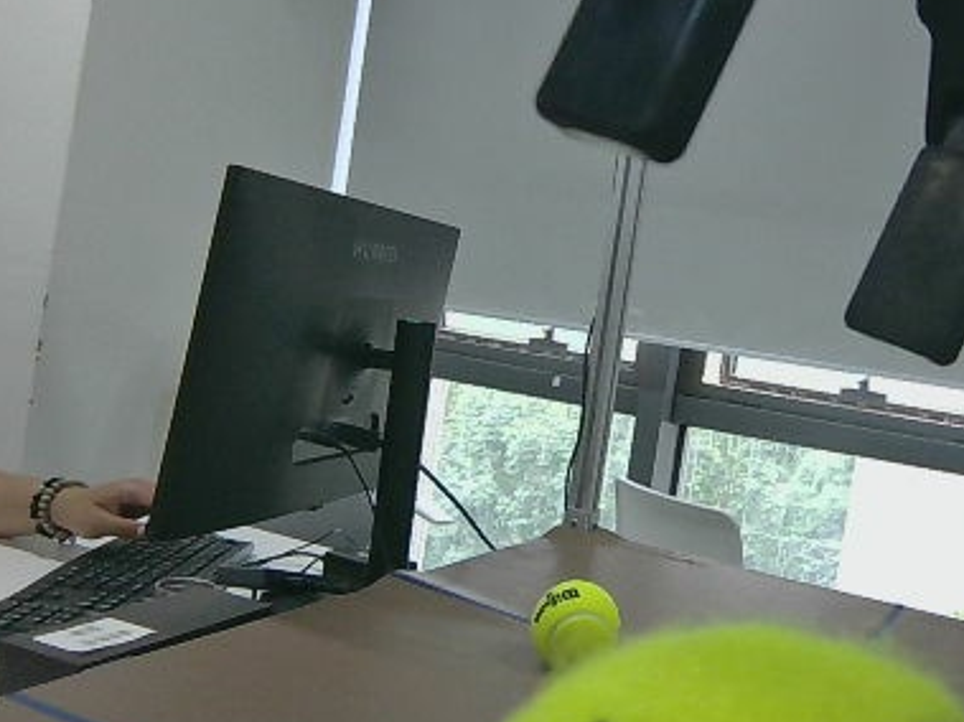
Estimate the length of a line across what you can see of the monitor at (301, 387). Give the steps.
Real size ~ 30.9 cm
Edges: (281, 513), (334, 195)
Size in pixels = sqrt((334 - 281)**2 + (513 - 195)**2) = 322 px
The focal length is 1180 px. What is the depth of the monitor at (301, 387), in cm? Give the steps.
Distance = focal length * real size / size in pixels = 1180 * 30.9 / 322 = 113.2 cm
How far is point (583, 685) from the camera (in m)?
0.112
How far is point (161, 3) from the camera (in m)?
2.228
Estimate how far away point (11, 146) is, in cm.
207.2
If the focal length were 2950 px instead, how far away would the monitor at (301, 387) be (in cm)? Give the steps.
Distance = focal length * real size / size in pixels = 2950 * 30.9 / 322 = 283.1 cm
